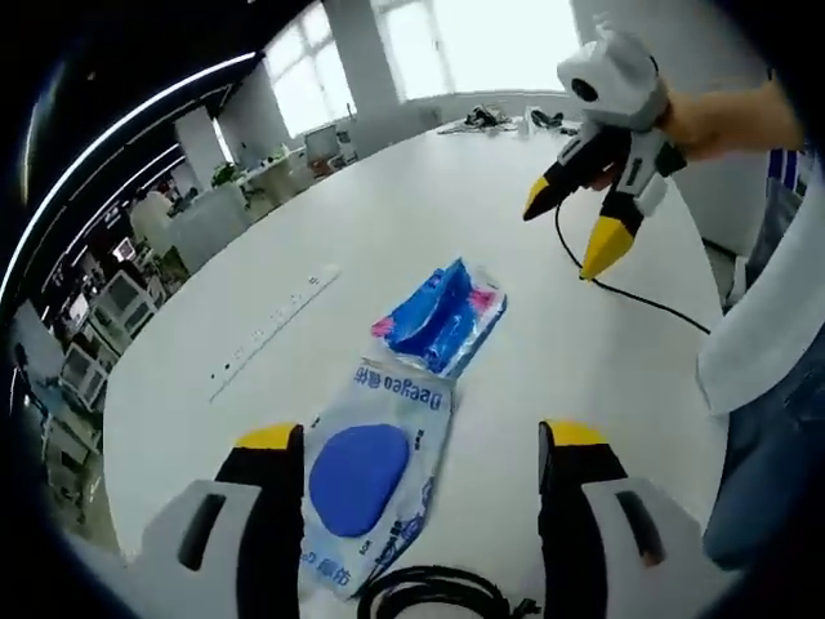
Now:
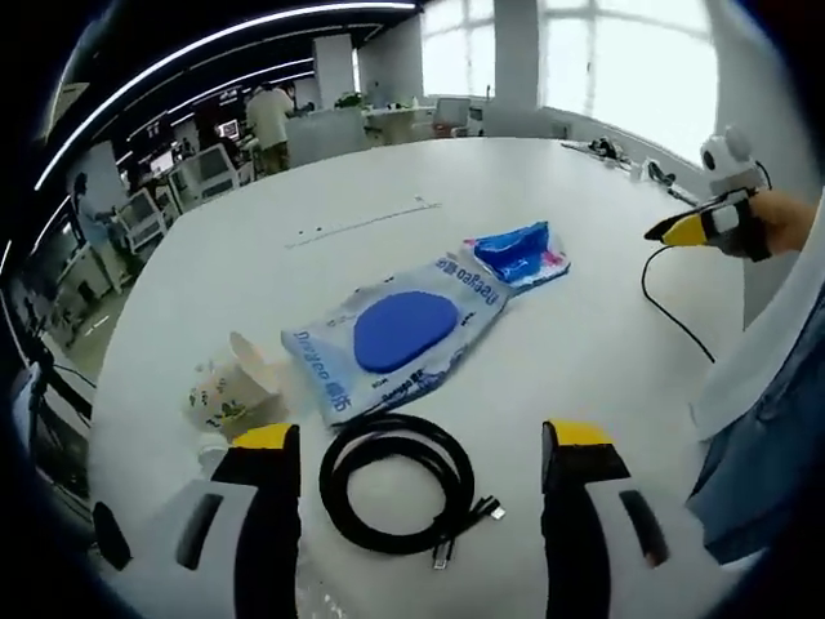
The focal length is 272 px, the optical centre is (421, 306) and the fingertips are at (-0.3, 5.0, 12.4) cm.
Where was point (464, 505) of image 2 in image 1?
[502, 615]
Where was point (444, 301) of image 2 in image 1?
[384, 428]
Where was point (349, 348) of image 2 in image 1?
[318, 521]
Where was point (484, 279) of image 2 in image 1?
[416, 382]
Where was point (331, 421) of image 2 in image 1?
[344, 595]
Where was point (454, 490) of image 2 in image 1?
[487, 609]
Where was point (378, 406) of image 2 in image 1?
[376, 570]
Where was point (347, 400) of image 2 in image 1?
[346, 573]
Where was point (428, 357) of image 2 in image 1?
[399, 501]
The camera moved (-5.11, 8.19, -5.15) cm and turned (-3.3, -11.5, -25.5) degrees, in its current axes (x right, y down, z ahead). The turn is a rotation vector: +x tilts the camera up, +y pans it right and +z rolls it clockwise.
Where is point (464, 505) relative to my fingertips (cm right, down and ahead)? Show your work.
Match in image 1: (502, 615)
Lens distortion: too large to triangulate
Estimated depth: about 14.3 cm
Right of the camera: about 2.8 cm
Down from the camera: about 13.2 cm
From the fingertips = (right, down, depth) - fingertips = (2.8, 13.2, 14.3) - (-0.3, 5.0, 12.4) = (3.1, 8.2, 1.9) cm
Would the fingertips close on that exact spot? no
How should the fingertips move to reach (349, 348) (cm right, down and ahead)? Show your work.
Match in image 1: (318, 521)
Lens distortion: too large to triangulate
Estimated depth: about 23.8 cm
Right of the camera: about -6.5 cm
Down from the camera: about 3.9 cm
From the fingertips = (right, down, depth) - fingertips = (-6.5, 3.9, 23.8) - (-0.3, 5.0, 12.4) = (-6.2, -1.1, 11.4) cm
Would the fingertips close on that exact spot? no
